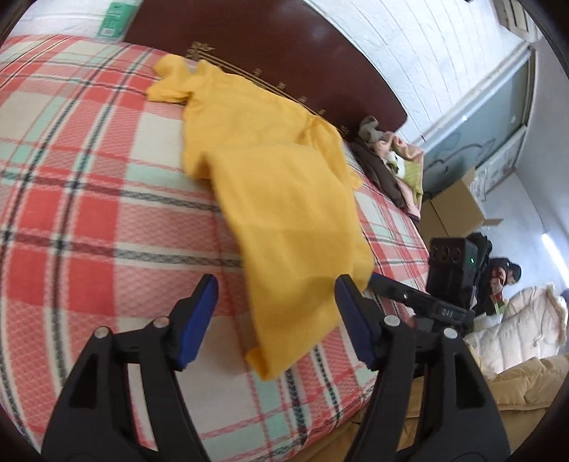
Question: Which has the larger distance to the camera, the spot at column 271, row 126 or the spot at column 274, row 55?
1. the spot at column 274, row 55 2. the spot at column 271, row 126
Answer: 1

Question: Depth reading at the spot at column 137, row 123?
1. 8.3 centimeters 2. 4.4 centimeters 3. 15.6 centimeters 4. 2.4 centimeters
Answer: 3

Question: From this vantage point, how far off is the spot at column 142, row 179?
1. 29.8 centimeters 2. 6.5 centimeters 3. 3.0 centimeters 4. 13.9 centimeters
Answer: 4

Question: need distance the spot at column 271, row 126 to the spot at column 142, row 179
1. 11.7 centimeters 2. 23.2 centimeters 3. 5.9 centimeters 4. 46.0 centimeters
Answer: 2

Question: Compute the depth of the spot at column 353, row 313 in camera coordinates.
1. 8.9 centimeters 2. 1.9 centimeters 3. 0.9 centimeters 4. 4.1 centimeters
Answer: 1

